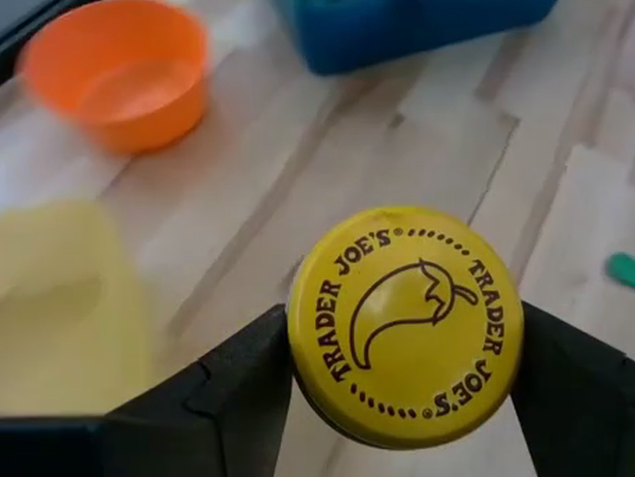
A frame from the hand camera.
<question>Could you estimate how far the spot at (77, 395) is from the camera (metres)?</question>
<answer>0.253</answer>
<question>How far is it from the spot at (324, 271) over to the spot at (431, 74) (metres)?</question>
<answer>0.321</answer>
<question>Tell me the distance between the camera and the spot at (480, 394). Measure in metres.</question>
<answer>0.081</answer>
<question>Depth of the spot at (324, 271) from the viewer (metres)?</question>
<answer>0.088</answer>
<question>How much distance separates the camera from the spot at (530, 21) (metres)?</question>
<answer>0.383</answer>
<question>So how far away from us is the spot at (431, 74) in this picture (metres)?</question>
<answer>0.361</answer>
<question>Find how much deeper the spot at (113, 156) is than the spot at (114, 257) in this image. Measure in metres.</question>
<answer>0.097</answer>
<question>Estimate the true distance between the spot at (480, 394) and the spot at (530, 21). Measure in metres.</question>
<answer>0.406</answer>
